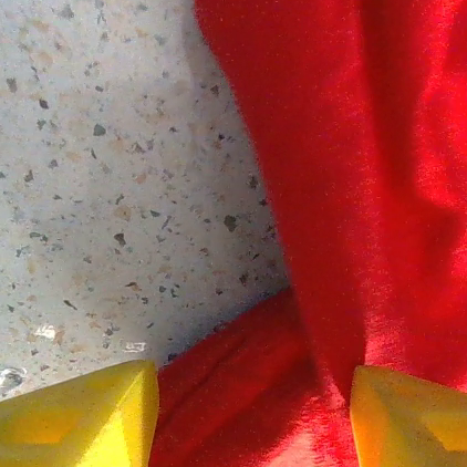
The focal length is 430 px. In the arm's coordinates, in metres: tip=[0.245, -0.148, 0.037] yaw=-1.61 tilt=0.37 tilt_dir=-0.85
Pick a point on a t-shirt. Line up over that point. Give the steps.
T-shirt: at (414, 163)
Where the gripper would land: (236, 352)
Gap right in the image ~ 0.047 m
Gap up in the image ~ 0.046 m
Image right, in the arm's axes = (cos(yaw), sin(yaw)) = (cos(-1.61), sin(-1.61)) = (-0.039, -0.999)
Image up, in the arm's axes = (-sin(yaw), cos(yaw)) = (0.999, -0.039)
Move = gap right * image right + gap up * image up = 0.047 * (-0.039, -0.999) + 0.046 * (0.999, -0.039) = (0.044, -0.049) m
Goal = tip + move = (0.245, -0.148) + (0.044, -0.049) = (0.289, -0.197) m
Length of the move = sqrt(0.044**2 + (-0.049)**2) = 0.066 m
Already lined up (within 0.02 m)? 0.066 >= 0.02, so no
